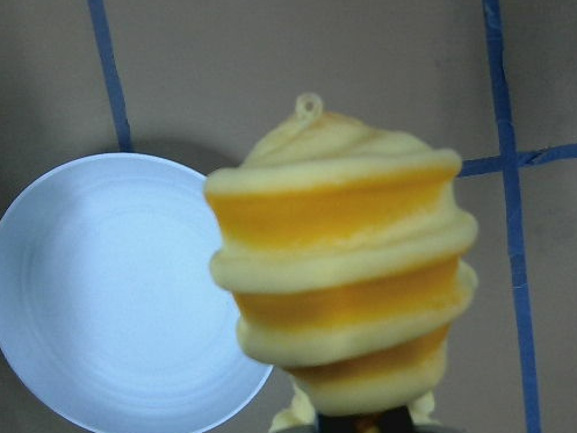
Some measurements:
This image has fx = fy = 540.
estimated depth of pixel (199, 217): 0.37 metres
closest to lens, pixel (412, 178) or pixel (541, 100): pixel (412, 178)
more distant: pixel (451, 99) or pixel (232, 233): pixel (451, 99)
